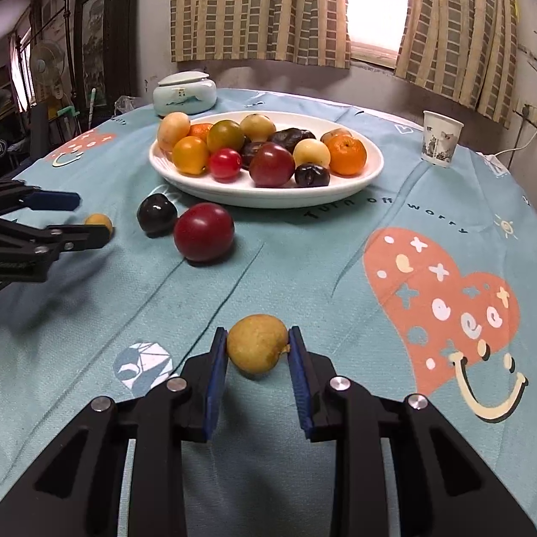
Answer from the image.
<question>Suppose the paper cup is dragged straight away from the pale lidded ceramic jar. Which way does it move in the camera's view, right or left?</question>
<answer>Right.</answer>
<question>If the paper cup tows the dark plum near (156, 215) behind it, which way is the pair heading in the image, right or left?</question>
<answer>Right.</answer>
<question>If one sentence says the pale lidded ceramic jar is not left of centre and another says the pale lidded ceramic jar is not right of centre, which sentence is wrong, the first or the second?</question>
<answer>The first.</answer>
